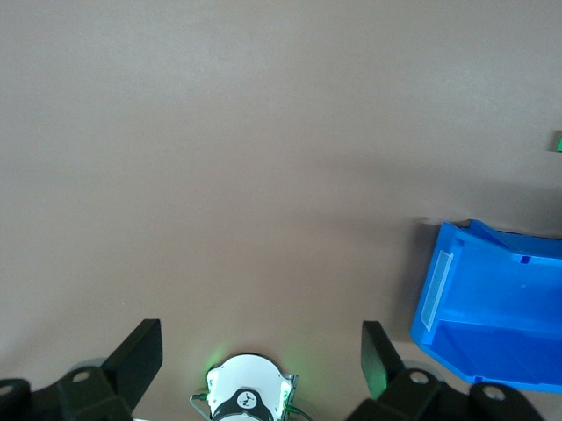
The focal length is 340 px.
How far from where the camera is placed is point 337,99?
1.882 feet

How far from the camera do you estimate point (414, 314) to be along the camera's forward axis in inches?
27.56

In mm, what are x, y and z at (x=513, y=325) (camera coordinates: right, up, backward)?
(476, -232, -698)

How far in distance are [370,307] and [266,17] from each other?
1.866 feet

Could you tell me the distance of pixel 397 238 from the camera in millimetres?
648

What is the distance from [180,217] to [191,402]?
42.5 cm

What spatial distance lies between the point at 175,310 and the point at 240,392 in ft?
0.715

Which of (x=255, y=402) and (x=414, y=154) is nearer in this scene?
(x=414, y=154)

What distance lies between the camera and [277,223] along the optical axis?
2.119 feet

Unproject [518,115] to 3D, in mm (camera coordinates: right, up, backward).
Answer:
(399, 168, -572)

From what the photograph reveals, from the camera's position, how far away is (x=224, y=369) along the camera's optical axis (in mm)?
732

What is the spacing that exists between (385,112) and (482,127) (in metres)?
0.169

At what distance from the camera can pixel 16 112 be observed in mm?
596

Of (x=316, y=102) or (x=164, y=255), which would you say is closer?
(x=316, y=102)

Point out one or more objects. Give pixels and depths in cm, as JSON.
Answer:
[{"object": "blue bin", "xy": [492, 325], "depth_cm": 70.0}]

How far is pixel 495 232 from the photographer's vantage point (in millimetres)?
595

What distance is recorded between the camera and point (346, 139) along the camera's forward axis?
23.40 inches

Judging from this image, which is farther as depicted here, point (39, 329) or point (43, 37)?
point (39, 329)
